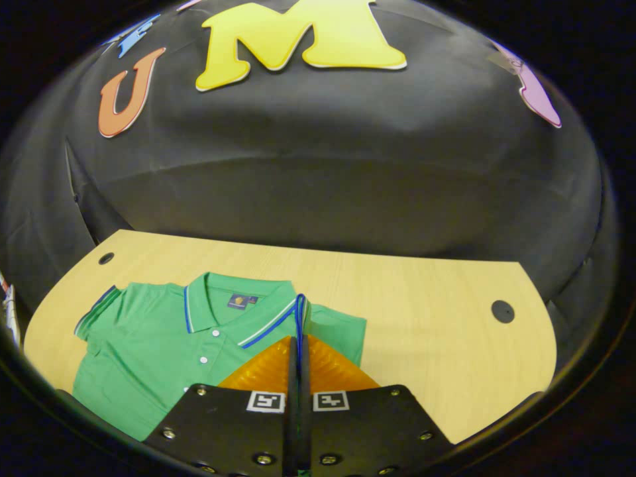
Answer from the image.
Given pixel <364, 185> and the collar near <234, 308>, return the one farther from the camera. pixel <364, 185>
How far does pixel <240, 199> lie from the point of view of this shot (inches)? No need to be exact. 14
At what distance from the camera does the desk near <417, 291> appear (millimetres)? 287
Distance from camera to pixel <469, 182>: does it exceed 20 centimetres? Yes
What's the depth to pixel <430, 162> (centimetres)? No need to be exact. 27
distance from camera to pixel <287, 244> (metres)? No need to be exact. 0.41
